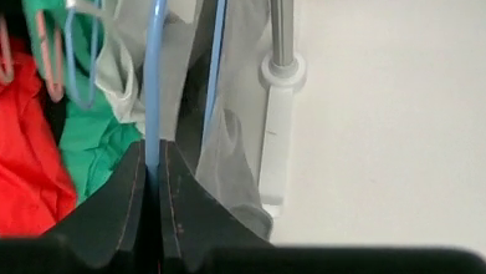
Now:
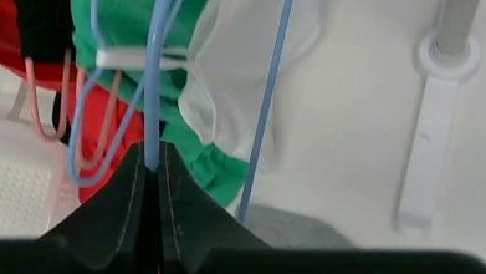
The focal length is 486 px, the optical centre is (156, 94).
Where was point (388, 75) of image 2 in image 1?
[240, 90]
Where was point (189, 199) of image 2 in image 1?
on the gripper
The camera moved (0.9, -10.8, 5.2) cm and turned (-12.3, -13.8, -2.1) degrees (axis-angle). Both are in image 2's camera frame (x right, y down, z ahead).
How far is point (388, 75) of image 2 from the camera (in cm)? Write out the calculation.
Match in image 1: (240, 90)
Lens distortion: small
With the camera's turn undone = (240, 90) rotated by (12.3, 13.8, 2.1) degrees = (375, -15)
Shift in y = -15 - 75 = -90 px
Pixels from centre = -15 - 94 = -109 px
Depth = (focal length × move down - pixels from centre × move ahead) / shift = (486 × (-10.8) - (-109) × 5.2) / (-90) = (-5248.8 - (-566.8)) / (-90) = -4682 / (-90) = 52.0 cm
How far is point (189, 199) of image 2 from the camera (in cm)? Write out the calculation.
Match in image 1: it moves with the camera, so can't triangulate
Depth by eye ≈ 9.7 cm
